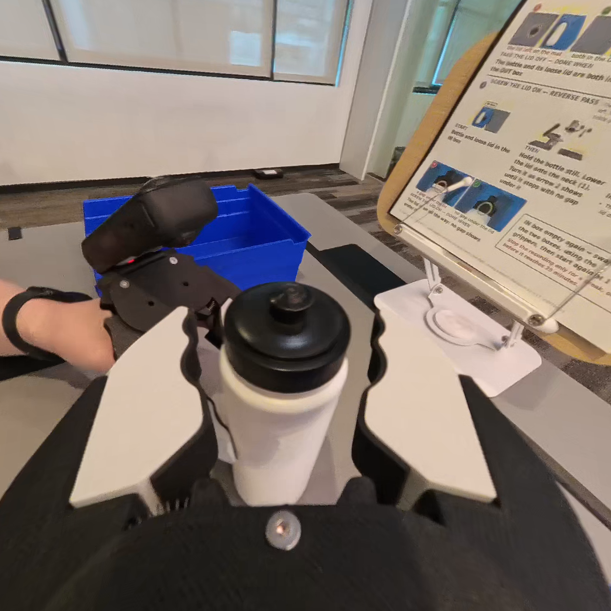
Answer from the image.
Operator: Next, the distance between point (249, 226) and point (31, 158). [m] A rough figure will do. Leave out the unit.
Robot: 2.5
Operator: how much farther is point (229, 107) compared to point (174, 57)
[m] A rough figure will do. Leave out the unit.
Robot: 0.3
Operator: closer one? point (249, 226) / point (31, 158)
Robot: point (249, 226)
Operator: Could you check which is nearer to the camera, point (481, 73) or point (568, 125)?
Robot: point (568, 125)
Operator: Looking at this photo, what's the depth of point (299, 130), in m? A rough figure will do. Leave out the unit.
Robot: 3.1
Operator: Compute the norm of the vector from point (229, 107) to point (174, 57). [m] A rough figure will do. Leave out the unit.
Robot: 0.5
